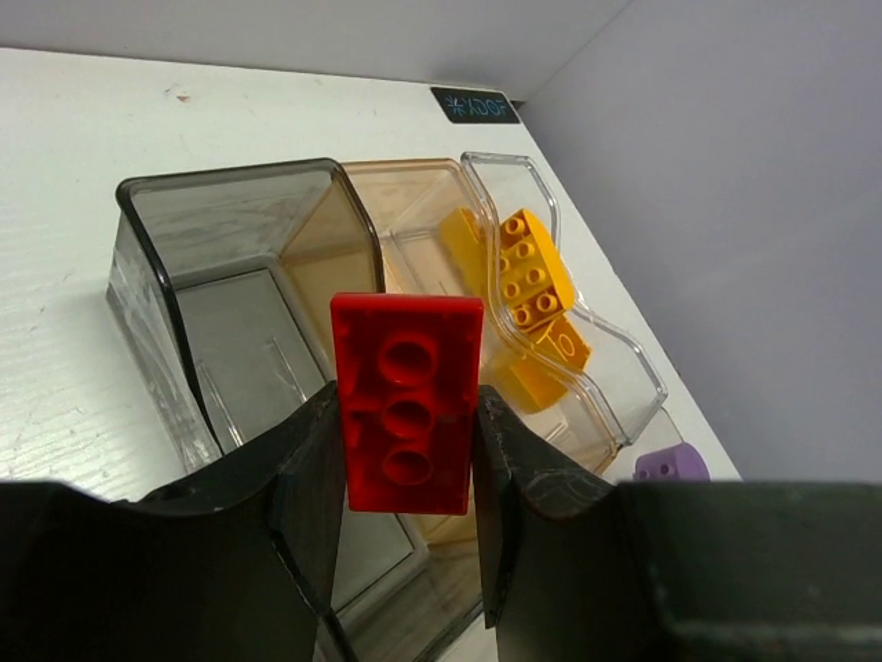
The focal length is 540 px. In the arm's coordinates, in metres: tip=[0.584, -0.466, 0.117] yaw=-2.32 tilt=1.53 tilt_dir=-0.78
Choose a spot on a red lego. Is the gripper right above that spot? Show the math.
Red lego: at (408, 350)
Where the gripper would land: (273, 487)
Error right in the picture ≈ -0.020 m (measured parallel to the ground, though from here the point appears right of the landing spot)
Error up in the picture ≈ -0.008 m (measured parallel to the ground, though from here the point appears above the landing spot)
Picture right, in the arm's axes = (cos(yaw), sin(yaw)) = (cos(-2.32), sin(-2.32)) = (-0.681, -0.732)
Picture up, in the arm's axes = (-sin(yaw), cos(yaw)) = (0.732, -0.681)
Move = error right * picture right + error up * picture up = -0.020 * (-0.681, -0.732) + (-0.008) * (0.732, -0.681) = (0.008, 0.020) m
New position = tip + move = (0.584, -0.466) + (0.008, 0.020) = (0.592, -0.446) m
Distance to move = sqrt(0.008^2 + 0.020^2) = 0.022 m
Lined up (within 0.02 m)? 0.022 >= 0.02, so no
